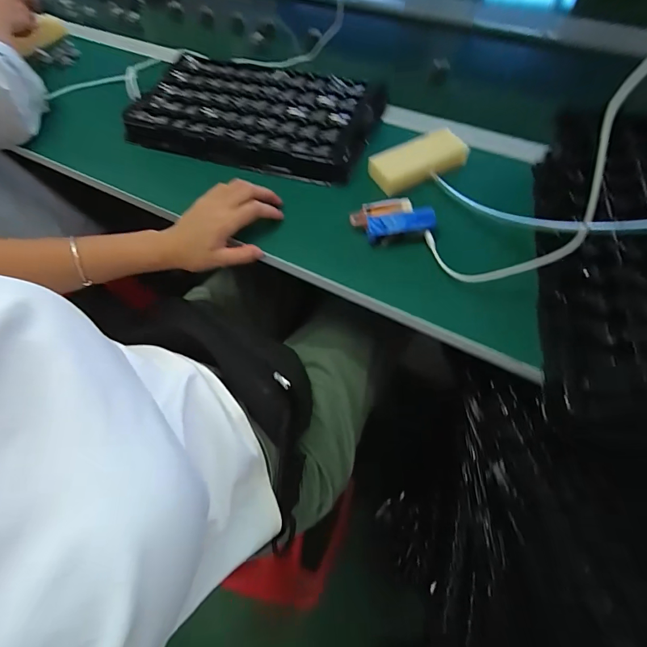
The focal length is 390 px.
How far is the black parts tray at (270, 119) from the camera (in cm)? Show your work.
Endpoints: (131, 102), (367, 144)
Physical span ≈ 36.5 cm
Span in the image = √((367 - 131)² + (144 - 102)²) = 240 px
Distance = focal length × physical span / span in the image = 390 × 36.5 / 240 = 59.3 cm
